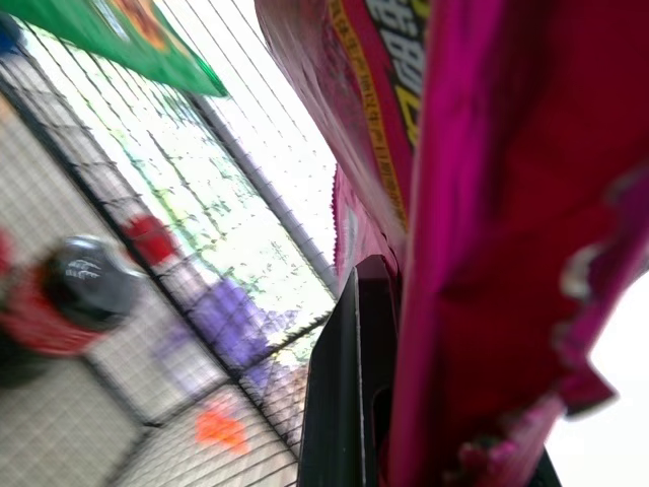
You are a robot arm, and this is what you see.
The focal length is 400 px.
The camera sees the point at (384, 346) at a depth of 7 centimetres.
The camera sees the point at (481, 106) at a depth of 5 centimetres.
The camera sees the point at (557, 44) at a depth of 4 centimetres.
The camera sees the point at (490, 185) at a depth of 5 centimetres.
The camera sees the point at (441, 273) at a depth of 5 centimetres.
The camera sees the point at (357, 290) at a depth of 8 centimetres.
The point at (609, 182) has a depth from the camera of 5 centimetres.
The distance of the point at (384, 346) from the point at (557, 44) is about 5 centimetres.
